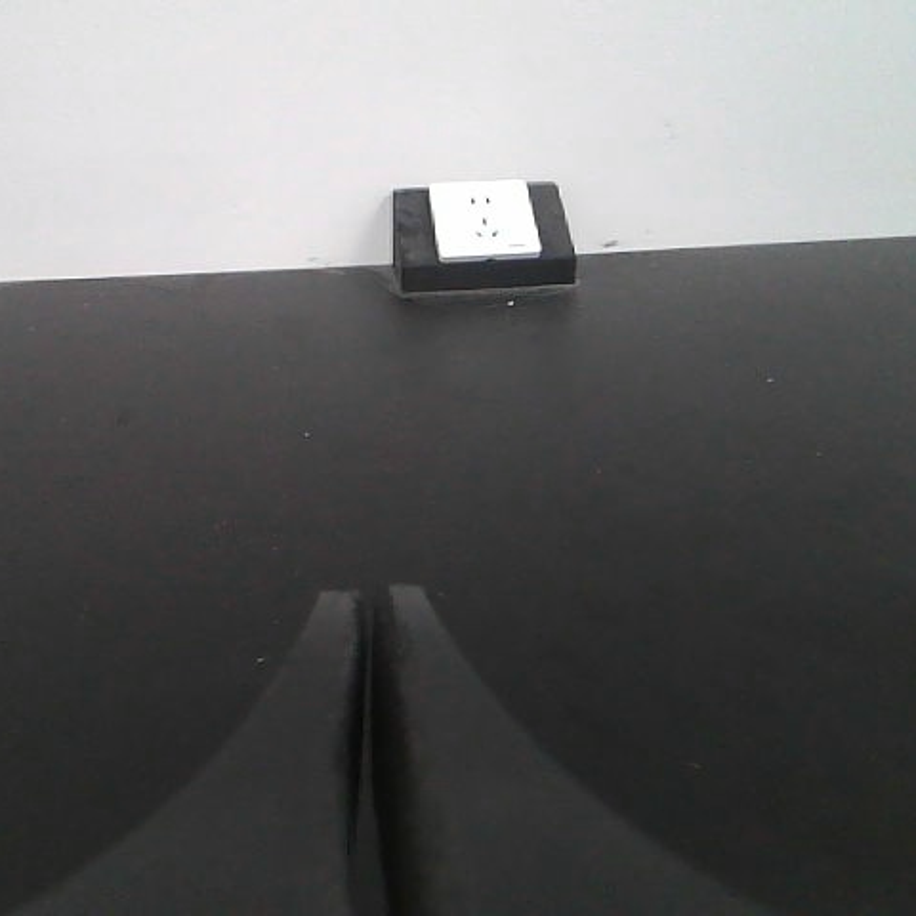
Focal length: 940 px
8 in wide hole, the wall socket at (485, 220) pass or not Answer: Yep.
